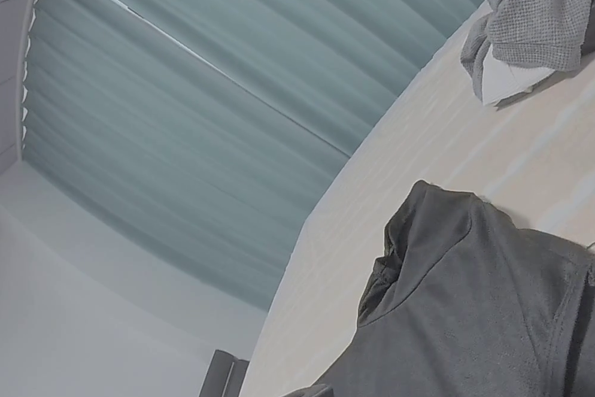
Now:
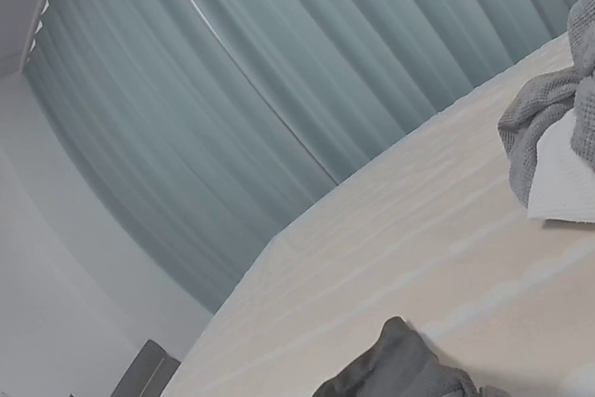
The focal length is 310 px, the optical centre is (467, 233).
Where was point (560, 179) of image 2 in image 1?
[494, 76]
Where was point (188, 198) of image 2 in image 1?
[218, 213]
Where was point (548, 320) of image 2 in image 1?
[499, 147]
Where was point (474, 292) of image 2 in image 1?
[463, 156]
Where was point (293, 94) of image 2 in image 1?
[287, 90]
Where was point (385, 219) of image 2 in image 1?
[400, 154]
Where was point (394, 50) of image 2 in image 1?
[367, 25]
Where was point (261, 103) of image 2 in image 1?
[261, 107]
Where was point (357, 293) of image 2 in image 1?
[393, 199]
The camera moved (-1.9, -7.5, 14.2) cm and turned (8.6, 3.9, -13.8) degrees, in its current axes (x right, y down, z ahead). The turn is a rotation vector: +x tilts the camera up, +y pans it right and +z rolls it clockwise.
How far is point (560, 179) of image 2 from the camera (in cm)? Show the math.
In image 1: (494, 76)
Lens distortion: too large to triangulate
Estimated depth ≈ 19.2 cm
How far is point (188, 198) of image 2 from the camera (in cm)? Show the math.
In image 1: (218, 213)
Lens distortion: too large to triangulate
Estimated depth ≈ 140.9 cm
